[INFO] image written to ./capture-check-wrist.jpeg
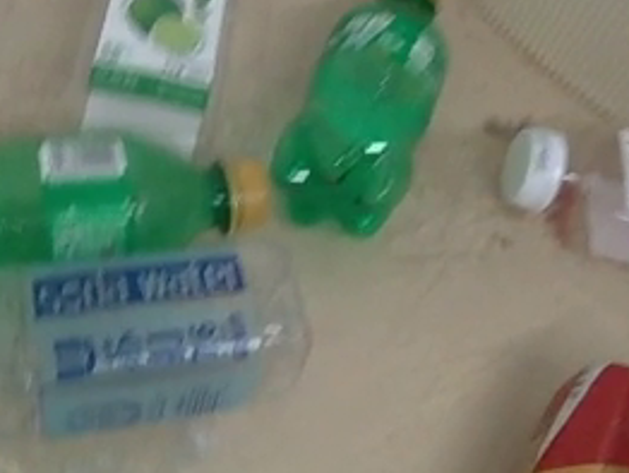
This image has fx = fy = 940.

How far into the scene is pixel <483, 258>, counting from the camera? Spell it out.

forty-six centimetres

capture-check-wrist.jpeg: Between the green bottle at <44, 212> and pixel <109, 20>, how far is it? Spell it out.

twelve centimetres

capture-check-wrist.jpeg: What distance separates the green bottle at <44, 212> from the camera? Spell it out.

thirty-four centimetres

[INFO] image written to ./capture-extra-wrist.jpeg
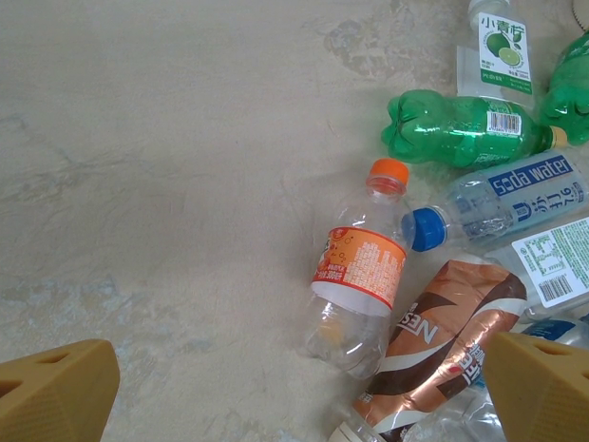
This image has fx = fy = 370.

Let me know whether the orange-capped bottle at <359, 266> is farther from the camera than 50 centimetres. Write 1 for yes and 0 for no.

0

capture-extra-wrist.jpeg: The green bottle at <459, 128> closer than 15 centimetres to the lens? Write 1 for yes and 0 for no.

0

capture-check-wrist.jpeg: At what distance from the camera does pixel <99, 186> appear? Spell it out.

thirty-five centimetres

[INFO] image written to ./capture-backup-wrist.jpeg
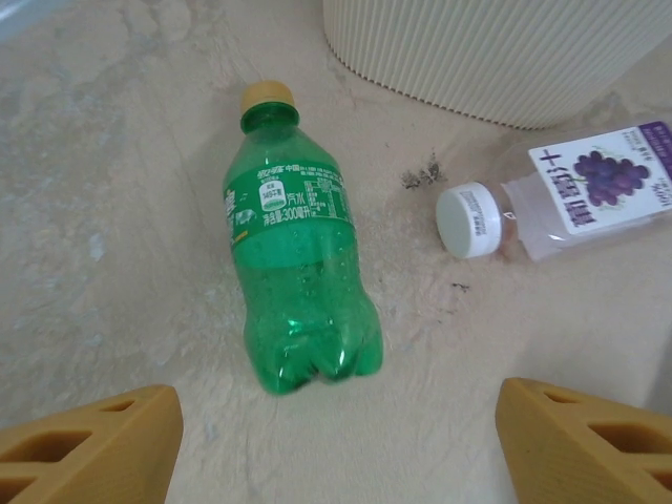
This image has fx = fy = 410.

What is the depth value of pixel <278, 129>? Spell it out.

twenty-one centimetres

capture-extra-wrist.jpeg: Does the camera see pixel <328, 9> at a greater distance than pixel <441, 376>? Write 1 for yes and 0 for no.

1

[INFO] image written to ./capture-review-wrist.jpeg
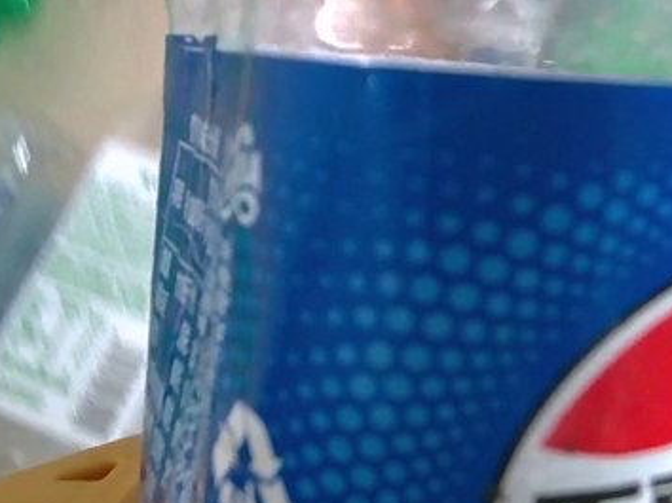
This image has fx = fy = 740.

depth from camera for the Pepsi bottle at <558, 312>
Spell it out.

four centimetres

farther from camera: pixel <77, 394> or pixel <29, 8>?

pixel <29, 8>

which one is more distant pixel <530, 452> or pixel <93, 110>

pixel <93, 110>

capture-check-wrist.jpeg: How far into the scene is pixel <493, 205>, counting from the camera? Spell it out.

forty-eight centimetres

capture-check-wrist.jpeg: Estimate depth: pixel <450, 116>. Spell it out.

fifty centimetres

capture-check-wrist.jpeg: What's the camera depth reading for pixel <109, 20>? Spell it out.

forty-two centimetres

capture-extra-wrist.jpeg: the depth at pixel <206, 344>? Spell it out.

twenty-six centimetres

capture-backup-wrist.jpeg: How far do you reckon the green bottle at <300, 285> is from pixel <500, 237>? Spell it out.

eleven centimetres

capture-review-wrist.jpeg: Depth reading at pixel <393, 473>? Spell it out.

four centimetres

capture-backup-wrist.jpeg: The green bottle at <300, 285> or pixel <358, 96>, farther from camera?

pixel <358, 96>

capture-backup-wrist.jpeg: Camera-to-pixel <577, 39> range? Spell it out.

twenty centimetres

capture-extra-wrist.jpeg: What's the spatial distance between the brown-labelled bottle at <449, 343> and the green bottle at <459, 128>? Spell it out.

seventeen centimetres

